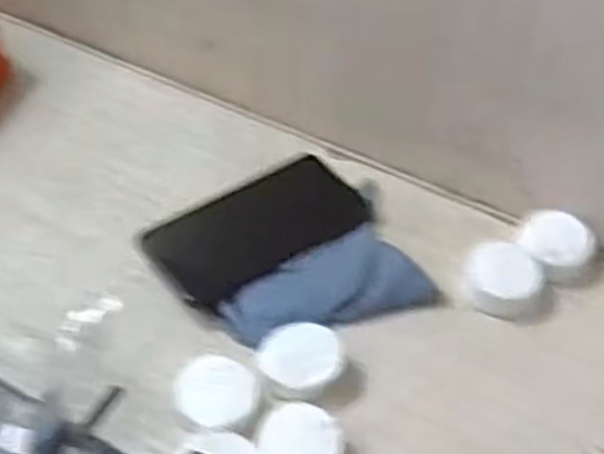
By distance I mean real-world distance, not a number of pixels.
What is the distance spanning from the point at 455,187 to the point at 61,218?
29.7 cm

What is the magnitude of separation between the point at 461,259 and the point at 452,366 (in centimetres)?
8.0

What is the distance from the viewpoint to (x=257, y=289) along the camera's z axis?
1.838 ft

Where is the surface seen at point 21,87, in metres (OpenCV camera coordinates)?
(-0.234, -0.116, 0.681)

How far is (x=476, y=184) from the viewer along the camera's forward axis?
2.043 ft

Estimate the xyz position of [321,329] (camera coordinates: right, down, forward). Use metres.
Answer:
(0.012, 0.066, 0.535)

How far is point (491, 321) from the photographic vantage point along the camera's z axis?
1.863 feet

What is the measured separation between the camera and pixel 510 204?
616 millimetres

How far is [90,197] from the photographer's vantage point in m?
0.627

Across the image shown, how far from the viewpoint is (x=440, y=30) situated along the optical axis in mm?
561

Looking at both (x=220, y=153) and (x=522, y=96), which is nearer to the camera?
(x=522, y=96)

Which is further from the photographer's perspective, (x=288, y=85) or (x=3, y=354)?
(x=288, y=85)

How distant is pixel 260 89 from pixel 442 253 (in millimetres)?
200

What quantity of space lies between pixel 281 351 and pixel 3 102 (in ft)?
1.082

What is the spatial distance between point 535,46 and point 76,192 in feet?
1.138

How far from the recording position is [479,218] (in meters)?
0.622

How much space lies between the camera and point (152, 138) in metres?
0.667

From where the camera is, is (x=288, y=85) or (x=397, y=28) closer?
(x=397, y=28)

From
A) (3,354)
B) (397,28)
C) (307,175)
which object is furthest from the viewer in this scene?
(307,175)

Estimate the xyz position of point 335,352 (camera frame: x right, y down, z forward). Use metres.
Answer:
(0.021, 0.079, 0.524)

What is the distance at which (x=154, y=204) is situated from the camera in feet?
2.070

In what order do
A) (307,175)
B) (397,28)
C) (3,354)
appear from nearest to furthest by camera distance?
(3,354)
(397,28)
(307,175)

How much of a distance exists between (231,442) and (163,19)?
14.06 inches
